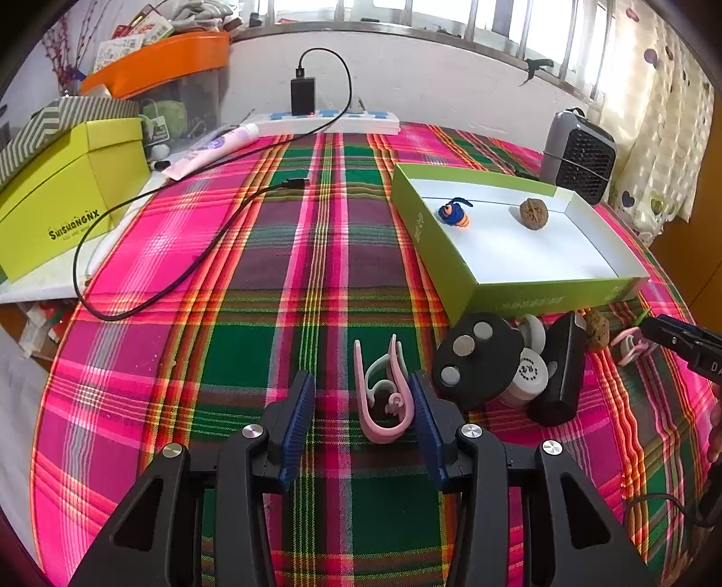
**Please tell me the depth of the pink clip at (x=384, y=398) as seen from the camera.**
The depth of the pink clip at (x=384, y=398) is 121 mm.

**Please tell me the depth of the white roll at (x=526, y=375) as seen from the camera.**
The depth of the white roll at (x=526, y=375) is 114 mm.

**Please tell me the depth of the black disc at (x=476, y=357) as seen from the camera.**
The depth of the black disc at (x=476, y=357) is 119 mm.

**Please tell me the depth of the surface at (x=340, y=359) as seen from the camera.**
The depth of the surface at (x=340, y=359) is 136 mm.

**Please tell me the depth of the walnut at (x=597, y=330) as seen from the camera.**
The depth of the walnut at (x=597, y=330) is 132 mm.

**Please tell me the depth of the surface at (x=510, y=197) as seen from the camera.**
The depth of the surface at (x=510, y=197) is 246 mm.

